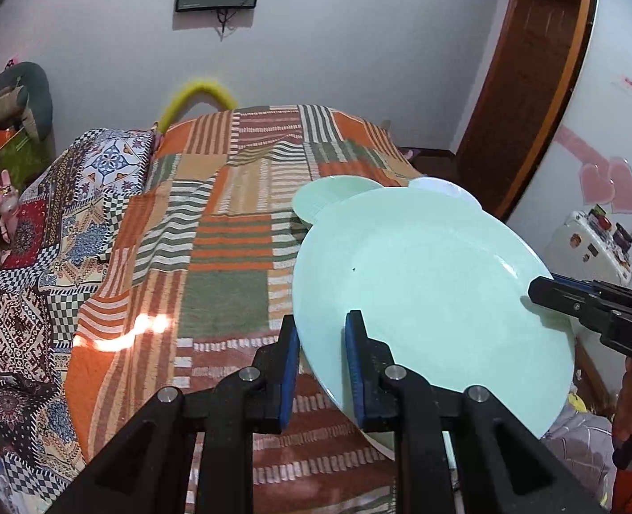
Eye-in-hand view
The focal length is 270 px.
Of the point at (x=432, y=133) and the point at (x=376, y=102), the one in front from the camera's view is the point at (x=376, y=102).
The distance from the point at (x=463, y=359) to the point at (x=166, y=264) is fourteen inches.
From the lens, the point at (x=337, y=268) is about six inches away.
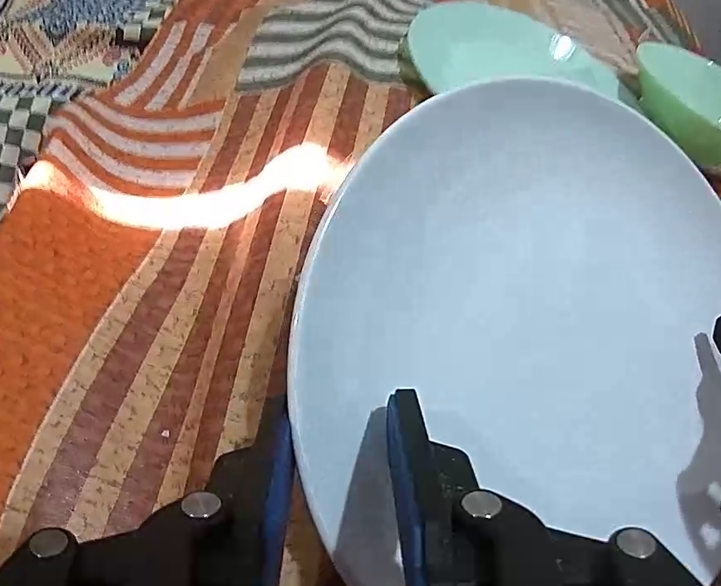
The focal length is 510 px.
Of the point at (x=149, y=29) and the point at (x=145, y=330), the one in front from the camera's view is the point at (x=145, y=330).
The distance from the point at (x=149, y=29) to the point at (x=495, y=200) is thirteen inches.
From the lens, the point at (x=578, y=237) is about seven inches away.
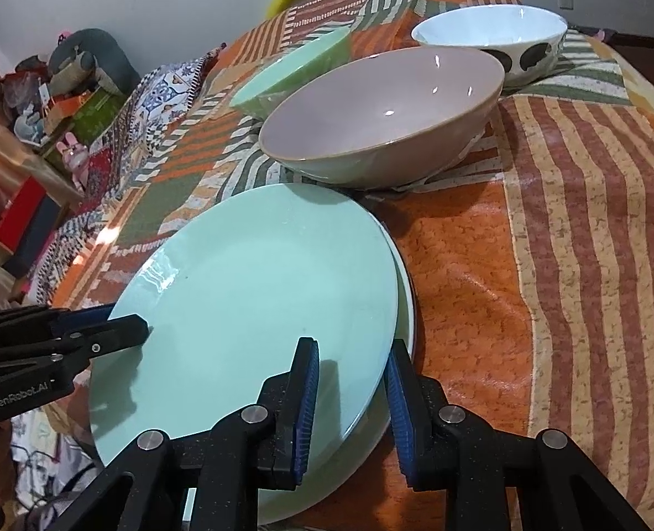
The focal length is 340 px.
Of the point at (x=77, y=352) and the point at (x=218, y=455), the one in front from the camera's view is the point at (x=218, y=455).
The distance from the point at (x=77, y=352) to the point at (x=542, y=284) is nine inches.
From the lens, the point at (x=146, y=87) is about thirty inches away.
